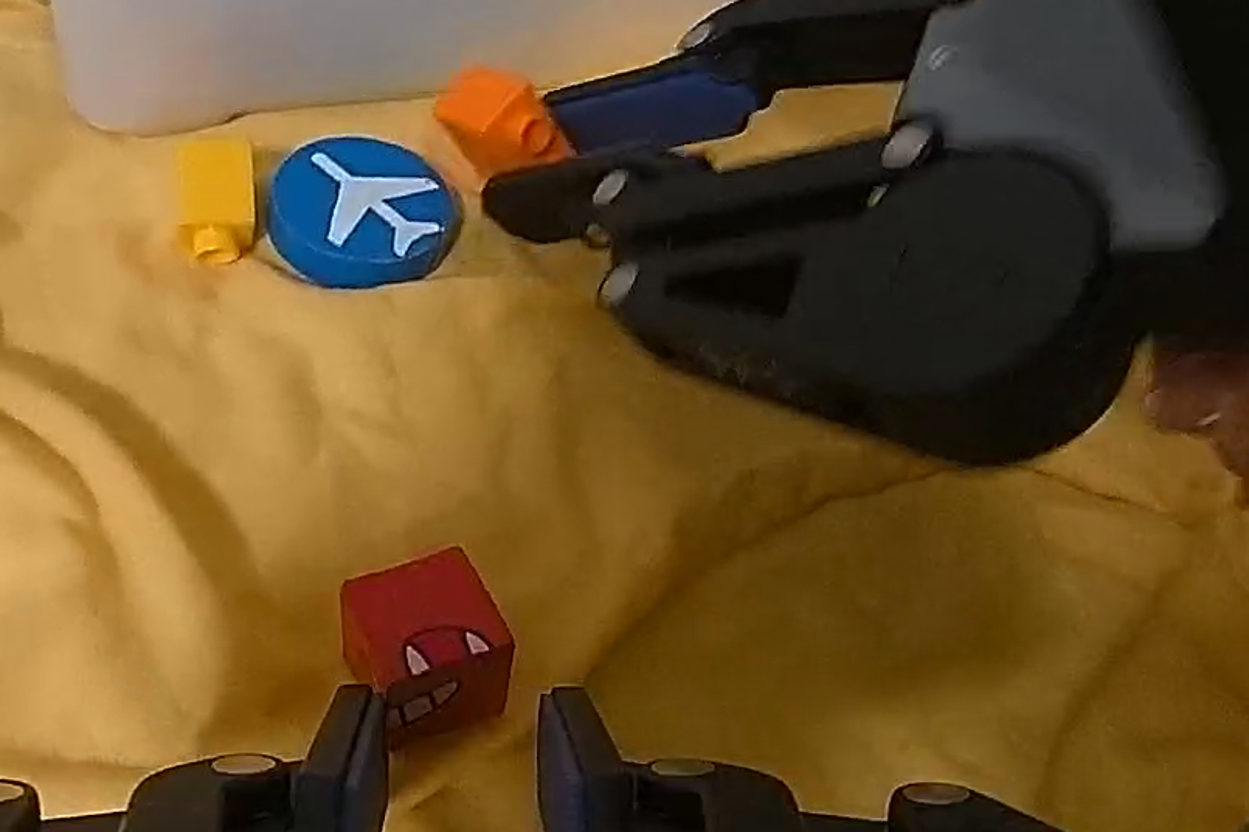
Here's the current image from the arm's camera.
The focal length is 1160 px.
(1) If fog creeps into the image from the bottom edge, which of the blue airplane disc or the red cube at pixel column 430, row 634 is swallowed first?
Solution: the red cube
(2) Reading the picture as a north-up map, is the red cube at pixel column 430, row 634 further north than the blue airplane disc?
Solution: no
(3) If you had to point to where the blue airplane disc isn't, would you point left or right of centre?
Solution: right
